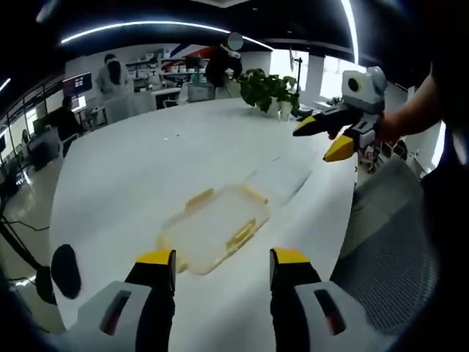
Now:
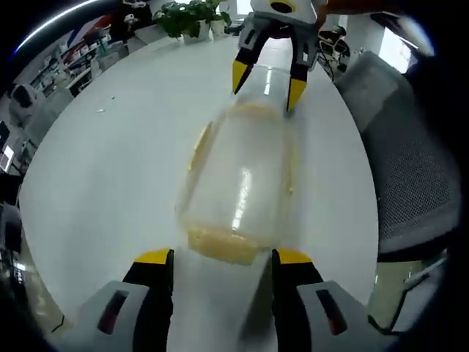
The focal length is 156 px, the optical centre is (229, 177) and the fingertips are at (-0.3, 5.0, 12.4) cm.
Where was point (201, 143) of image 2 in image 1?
[200, 198]
